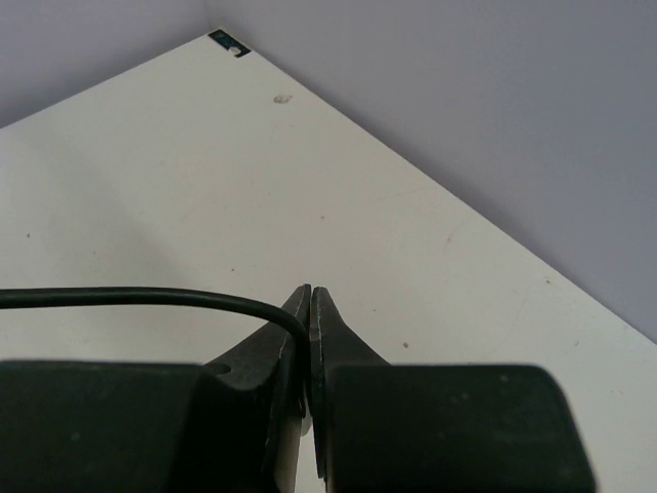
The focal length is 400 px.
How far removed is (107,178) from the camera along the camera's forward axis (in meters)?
0.606

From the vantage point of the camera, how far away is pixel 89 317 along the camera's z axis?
1.600 ft

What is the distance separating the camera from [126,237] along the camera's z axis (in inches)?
21.60

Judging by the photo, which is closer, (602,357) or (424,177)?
(602,357)

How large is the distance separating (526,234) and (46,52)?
2.678ft

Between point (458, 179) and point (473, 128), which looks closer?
point (473, 128)

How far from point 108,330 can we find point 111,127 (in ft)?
1.206

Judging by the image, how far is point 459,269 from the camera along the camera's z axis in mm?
517

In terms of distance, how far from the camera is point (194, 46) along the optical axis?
785mm

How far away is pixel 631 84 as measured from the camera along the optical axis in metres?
0.346

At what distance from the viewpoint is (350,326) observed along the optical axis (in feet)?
1.574

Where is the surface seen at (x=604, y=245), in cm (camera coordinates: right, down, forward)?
(31.4, -0.8, 45.3)

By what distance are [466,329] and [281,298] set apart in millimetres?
225

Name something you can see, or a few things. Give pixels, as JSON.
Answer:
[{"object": "thin black cable", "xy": [133, 297]}]

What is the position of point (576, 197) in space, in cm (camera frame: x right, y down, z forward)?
(27.8, -6.2, 44.7)

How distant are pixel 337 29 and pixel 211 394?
0.647m

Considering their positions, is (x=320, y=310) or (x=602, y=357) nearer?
(x=320, y=310)

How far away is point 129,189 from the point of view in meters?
0.594
